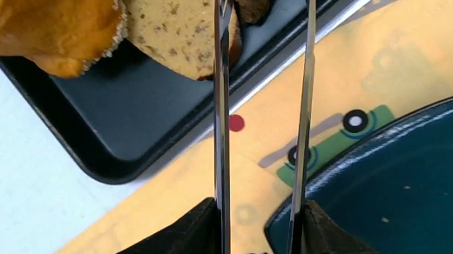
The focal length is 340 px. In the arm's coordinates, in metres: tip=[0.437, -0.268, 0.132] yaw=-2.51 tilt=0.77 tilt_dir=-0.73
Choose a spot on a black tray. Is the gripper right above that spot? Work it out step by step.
Black tray: pixel (117, 116)
Where the gripper would land: (295, 170)
Gap right in the image ≈ -0.149 m
Gap up in the image ≈ 0.041 m
Image right, in the arm's axes = (cos(yaw), sin(yaw)) = (cos(-2.51), sin(-2.51)) = (-0.807, -0.590)
Image up, in the arm's axes = (-sin(yaw), cos(yaw)) = (0.590, -0.807)
Move = gap right × image right + gap up × image up = -0.149 × (-0.807, -0.590) + 0.041 × (0.590, -0.807) = (0.144, 0.055) m
Target = tip + move = (0.437, -0.268) + (0.144, 0.055) = (0.581, -0.213) m
Length of the move = √(0.144² + 0.055²) = 0.154 m
Lined up (within 0.02 m)? 0.154 ≥ 0.02, so no
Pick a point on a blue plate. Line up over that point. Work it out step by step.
Blue plate: pixel (448, 183)
Where the gripper would land: (295, 170)
Gap right in the image ≈ 0.103 m
Gap up in the image ≈ -0.003 m
Image right, in the arm's axes = (cos(yaw), sin(yaw)) = (cos(-2.51), sin(-2.51)) = (-0.807, -0.590)
Image up, in the arm's axes = (-sin(yaw), cos(yaw)) = (0.590, -0.807)
Move = gap right × image right + gap up × image up = 0.103 × (-0.807, -0.590) + (-0.003) × (0.590, -0.807) = (-0.085, -0.058) m
Target = tip + move = (0.437, -0.268) + (-0.085, -0.058) = (0.352, -0.326) m
Length of the move = √((-0.085)² + (-0.058)²) = 0.103 m
Lined up before the move (within 0.02 m)? 0.103 ≥ 0.02, so no
